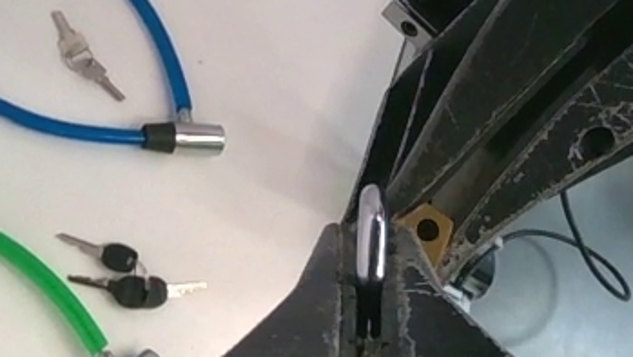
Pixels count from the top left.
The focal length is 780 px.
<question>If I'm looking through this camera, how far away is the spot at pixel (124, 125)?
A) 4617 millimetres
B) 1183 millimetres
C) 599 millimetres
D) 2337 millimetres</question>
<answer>C</answer>
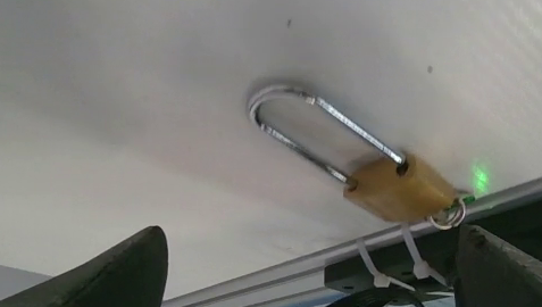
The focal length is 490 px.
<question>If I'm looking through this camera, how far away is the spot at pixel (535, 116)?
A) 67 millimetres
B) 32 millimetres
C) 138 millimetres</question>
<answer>C</answer>
